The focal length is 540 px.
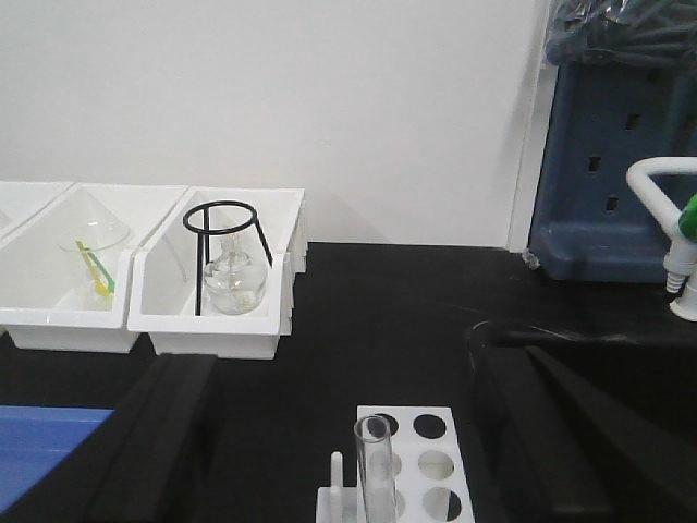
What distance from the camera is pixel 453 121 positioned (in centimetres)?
71.4

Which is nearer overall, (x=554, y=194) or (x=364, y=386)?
(x=364, y=386)

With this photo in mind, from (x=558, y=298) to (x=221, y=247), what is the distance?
0.419 m

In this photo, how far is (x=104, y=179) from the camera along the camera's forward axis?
792 millimetres

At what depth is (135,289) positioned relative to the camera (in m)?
0.547

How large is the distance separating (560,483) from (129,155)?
792 millimetres

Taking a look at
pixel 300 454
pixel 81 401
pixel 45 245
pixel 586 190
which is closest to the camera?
pixel 300 454

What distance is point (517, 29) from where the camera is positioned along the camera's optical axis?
656 millimetres

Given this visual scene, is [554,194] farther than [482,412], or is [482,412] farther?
[554,194]

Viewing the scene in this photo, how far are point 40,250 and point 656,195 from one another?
0.654 meters

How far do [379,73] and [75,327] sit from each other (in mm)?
465

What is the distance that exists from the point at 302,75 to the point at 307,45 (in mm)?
38

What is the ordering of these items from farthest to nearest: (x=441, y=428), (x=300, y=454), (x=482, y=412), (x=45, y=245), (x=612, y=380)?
1. (x=45, y=245)
2. (x=612, y=380)
3. (x=300, y=454)
4. (x=441, y=428)
5. (x=482, y=412)

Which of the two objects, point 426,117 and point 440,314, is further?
point 426,117

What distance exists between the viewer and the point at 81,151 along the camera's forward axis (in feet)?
2.542

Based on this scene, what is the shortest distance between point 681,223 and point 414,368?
11.09 inches

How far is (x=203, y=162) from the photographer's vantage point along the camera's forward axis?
76.8 centimetres

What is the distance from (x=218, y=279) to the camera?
0.610 meters

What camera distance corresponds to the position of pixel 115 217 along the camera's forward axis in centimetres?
73.8

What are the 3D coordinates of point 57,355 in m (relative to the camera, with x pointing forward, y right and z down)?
(0.590, -0.317, 0.120)

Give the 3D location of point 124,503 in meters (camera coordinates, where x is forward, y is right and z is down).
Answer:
(0.066, -0.027, 0.032)

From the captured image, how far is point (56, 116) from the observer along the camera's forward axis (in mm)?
752

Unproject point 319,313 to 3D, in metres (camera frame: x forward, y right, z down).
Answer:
(0.655, -0.034, 0.083)
